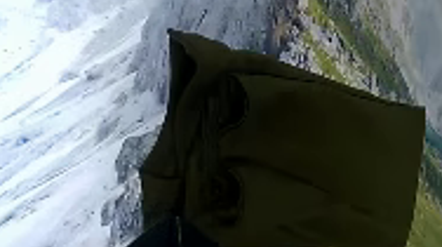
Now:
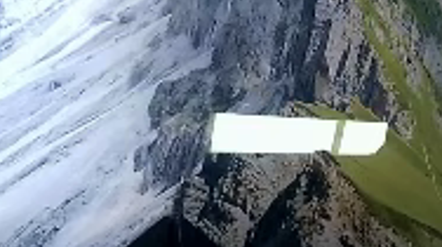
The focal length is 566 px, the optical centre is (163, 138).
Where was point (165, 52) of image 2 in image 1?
[132, 108]
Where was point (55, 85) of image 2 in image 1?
[23, 141]
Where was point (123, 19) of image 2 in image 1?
[90, 77]
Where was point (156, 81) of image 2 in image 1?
[123, 135]
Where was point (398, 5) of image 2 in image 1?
[356, 63]
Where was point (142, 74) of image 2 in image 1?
[109, 129]
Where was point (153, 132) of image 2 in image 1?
[121, 187]
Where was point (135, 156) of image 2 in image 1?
[102, 210]
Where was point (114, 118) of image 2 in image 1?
[81, 173]
